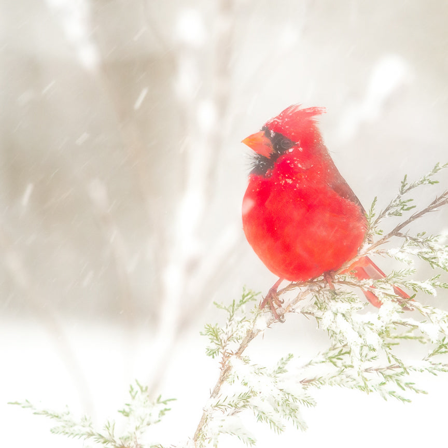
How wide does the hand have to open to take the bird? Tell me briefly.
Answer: 3.0in or so.
